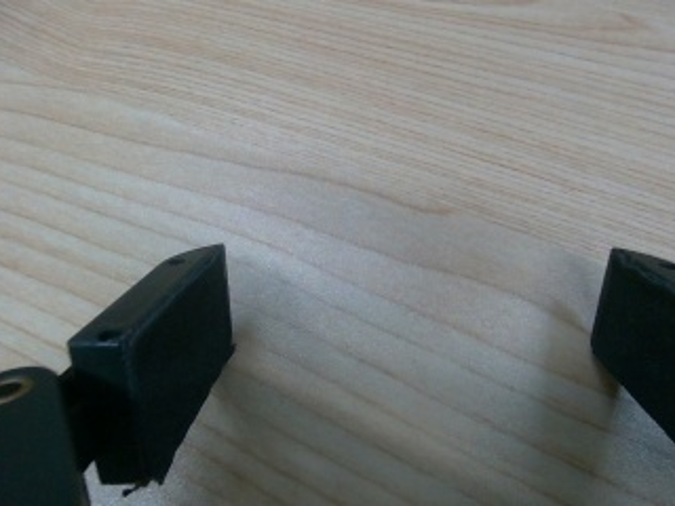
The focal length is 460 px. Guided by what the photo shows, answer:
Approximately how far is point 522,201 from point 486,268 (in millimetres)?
22

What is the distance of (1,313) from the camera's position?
0.360 ft

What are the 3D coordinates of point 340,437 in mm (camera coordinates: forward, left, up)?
(94, -1, -38)

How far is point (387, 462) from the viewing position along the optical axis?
0.297 ft

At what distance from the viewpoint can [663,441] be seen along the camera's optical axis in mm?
88

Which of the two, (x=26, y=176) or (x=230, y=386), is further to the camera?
(x=26, y=176)

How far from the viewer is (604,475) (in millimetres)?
86

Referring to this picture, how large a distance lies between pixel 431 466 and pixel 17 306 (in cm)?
9.9

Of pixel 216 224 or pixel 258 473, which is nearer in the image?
pixel 258 473

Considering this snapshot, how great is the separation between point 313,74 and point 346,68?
0.035 feet

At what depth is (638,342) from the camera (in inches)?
2.98

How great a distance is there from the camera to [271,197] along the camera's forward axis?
4.72 inches

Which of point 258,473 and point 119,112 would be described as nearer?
point 258,473

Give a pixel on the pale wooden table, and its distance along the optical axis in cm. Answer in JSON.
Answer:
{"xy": [427, 135], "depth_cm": 12.7}

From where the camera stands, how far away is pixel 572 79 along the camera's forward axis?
133 millimetres

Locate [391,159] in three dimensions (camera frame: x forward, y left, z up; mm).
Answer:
(124, -15, 26)

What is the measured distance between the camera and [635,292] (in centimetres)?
7.6

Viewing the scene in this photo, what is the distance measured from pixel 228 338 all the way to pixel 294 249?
0.03 metres
